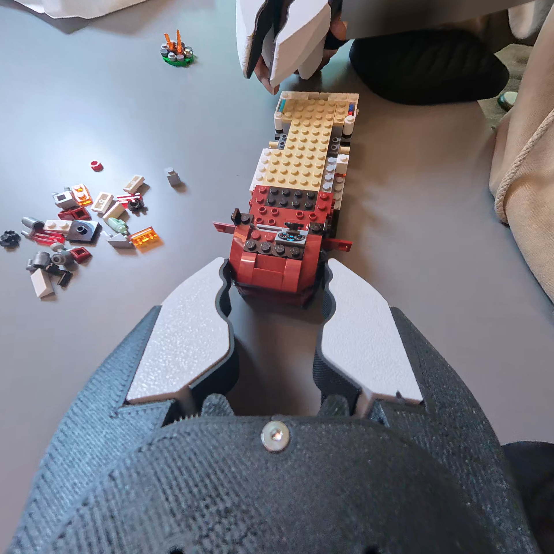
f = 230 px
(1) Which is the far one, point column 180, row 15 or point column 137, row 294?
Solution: Point column 180, row 15
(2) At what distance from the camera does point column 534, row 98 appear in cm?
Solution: ~18.0 centimetres
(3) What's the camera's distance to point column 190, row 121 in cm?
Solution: ~21.5 centimetres
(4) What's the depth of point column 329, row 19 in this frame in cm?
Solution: ~15.9 centimetres
